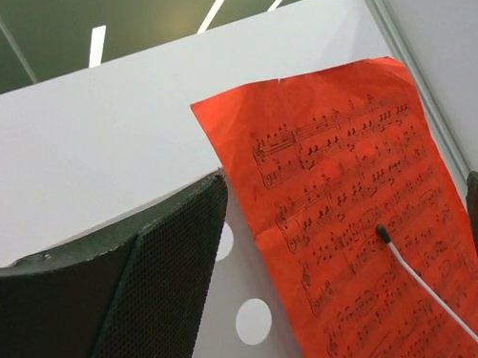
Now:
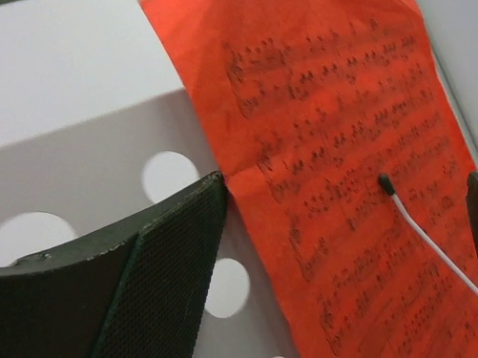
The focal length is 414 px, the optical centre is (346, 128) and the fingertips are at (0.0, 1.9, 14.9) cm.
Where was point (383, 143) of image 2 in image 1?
[380, 198]
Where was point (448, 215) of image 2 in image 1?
[442, 258]
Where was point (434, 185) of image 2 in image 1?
[428, 232]
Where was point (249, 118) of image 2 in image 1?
[270, 189]
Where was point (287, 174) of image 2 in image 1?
[299, 230]
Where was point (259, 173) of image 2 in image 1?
[278, 231]
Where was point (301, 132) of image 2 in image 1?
[310, 195]
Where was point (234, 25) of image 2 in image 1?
[257, 118]
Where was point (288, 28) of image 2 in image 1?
[298, 113]
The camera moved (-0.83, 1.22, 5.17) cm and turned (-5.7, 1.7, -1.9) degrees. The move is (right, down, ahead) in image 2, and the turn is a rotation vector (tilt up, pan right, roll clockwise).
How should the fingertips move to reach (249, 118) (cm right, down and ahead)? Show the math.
Same point in image 1: (270, 189)
Lens distortion: small
Without the rotation = (270, 189) rotated by (5.7, -1.7, 1.9) degrees = (257, 145)
Disparity in y = 145 - 118 = 27 px
Pixels from centre = 145 - 128 = 17 px
Depth = (focal length * move down - pixels from centre * move ahead) / disparity = (414 * 1.22 - 17 * 5.17) / 27 = (505.08 - 87.89) / 27 = 417.19 / 27 = 15.5 cm
Right of the camera = (x - centre x) * depth / focal length = (249 - 346) * 15.5 / 414 = -3.6 cm
Down from the camera = (y - centre y) * depth / focal length = (118 - 128) * 15.5 / 414 = -0.4 cm
Offset = (right, down, depth) - fingertips = (-3.6, -0.4, 15.5) - (0.0, 1.9, 14.9) = (-3.6, -2.3, 0.6) cm
Would the fingertips close on that exact spot? no
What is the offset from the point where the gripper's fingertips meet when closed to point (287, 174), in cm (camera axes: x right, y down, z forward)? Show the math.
Same point in image 1: (299, 230)
Lens distortion: small
Without the rotation = (299, 230) rotated by (5.7, -1.7, 1.9) degrees = (285, 186)
Disparity in y = 186 - 174 = 12 px
Pixels from centre = 186 - 128 = 58 px
Depth = (focal length * move down - pixels from centre * move ahead) / disparity = (414 * 1.22 - 58 * 5.17) / 12 = (505.08 - 299.86) / 12 = 205.22 / 12 = 17.1 cm
Right of the camera = (x - centre x) * depth / focal length = (287 - 346) * 17.1 / 414 = -2.4 cm
Down from the camera = (y - centre y) * depth / focal length = (174 - 128) * 17.1 / 414 = 1.9 cm
Offset = (right, down, depth) - fingertips = (-2.4, 1.9, 17.1) - (0.0, 1.9, 14.9) = (-2.4, 0.0, 2.2) cm
Would the fingertips close on that exact spot? maybe
